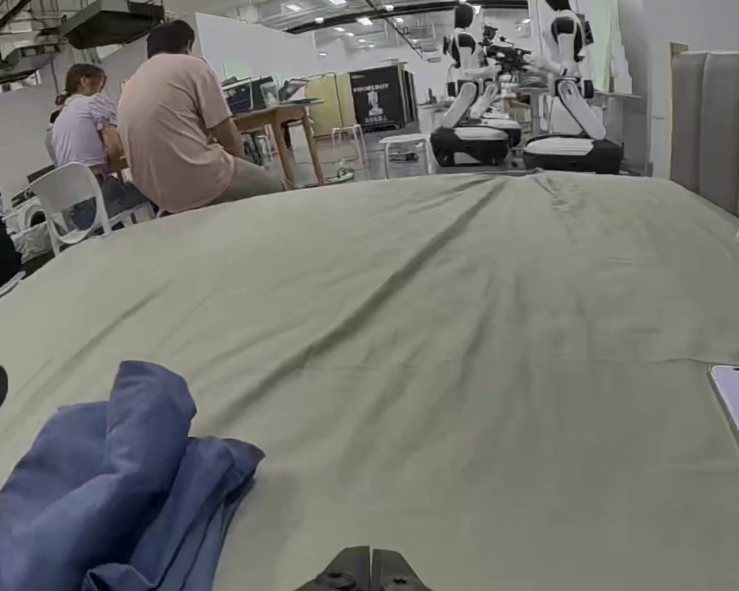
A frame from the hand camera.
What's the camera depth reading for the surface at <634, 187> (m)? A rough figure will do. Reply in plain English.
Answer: The estimated depth of the surface at <634, 187> from the camera is 0.8 m.
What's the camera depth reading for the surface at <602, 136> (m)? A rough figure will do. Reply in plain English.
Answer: The estimated depth of the surface at <602, 136> from the camera is 2.5 m.
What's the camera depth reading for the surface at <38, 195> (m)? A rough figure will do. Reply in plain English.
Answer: The estimated depth of the surface at <38, 195> from the camera is 1.5 m.
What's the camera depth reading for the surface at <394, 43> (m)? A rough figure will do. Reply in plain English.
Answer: The estimated depth of the surface at <394, 43> from the camera is 6.5 m.
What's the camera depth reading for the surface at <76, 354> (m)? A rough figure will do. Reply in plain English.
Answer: The estimated depth of the surface at <76, 354> from the camera is 0.4 m.
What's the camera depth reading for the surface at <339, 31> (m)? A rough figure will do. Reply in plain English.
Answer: The estimated depth of the surface at <339, 31> from the camera is 6.5 m.
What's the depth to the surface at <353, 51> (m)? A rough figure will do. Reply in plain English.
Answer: Along the camera's viewing axis, the surface at <353, 51> is 6.6 m out.
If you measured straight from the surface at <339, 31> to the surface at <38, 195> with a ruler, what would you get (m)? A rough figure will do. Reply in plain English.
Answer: The straight-line distance between the surface at <339, 31> and the surface at <38, 195> is 6.6 m.
